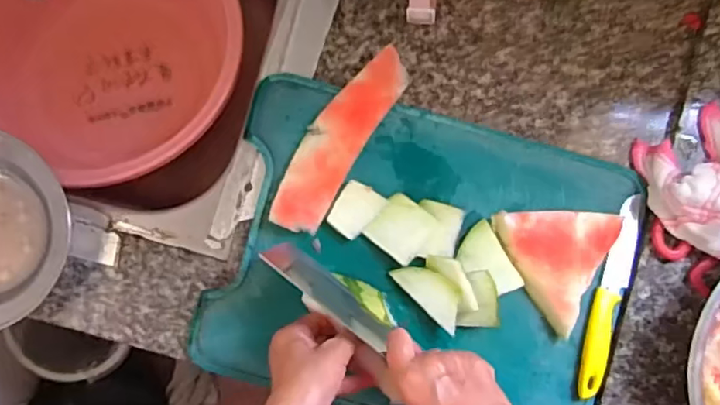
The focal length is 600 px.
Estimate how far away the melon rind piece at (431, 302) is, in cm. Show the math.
Opposite edges: (390, 271), (454, 334)
Physical size ~ 8.5 cm
Size in the image = sqrt((454 - 390)**2 + (334 - 271)**2) = 90 px
Depth = focal length * physical size / size in the image = 600 * 8.5 / 90 = 56.7 cm
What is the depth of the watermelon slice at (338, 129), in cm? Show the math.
Opposite edges: (394, 48), (282, 228)
Physical size ~ 20.1 cm
Size in the image = sqrt((394 - 282)**2 + (228 - 48)**2) = 212 px
Depth = focal length * physical size / size in the image = 600 * 20.1 / 212 = 56.9 cm
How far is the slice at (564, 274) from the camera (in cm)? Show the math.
Opposite edges: (492, 226), (622, 226)
Physical size ~ 12.2 cm
Size in the image = 622 - 492 = 130 px
Depth = focal length * physical size / size in the image = 600 * 12.2 / 130 = 56.3 cm
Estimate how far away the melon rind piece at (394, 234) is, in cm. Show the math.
Opposite edges: (377, 213), (426, 252)
Physical size ~ 6.0 cm
Size in the image = sqrt((426 - 377)**2 + (252 - 213)**2) = 63 px
Depth = focal length * physical size / size in the image = 600 * 6.0 / 63 = 57.1 cm
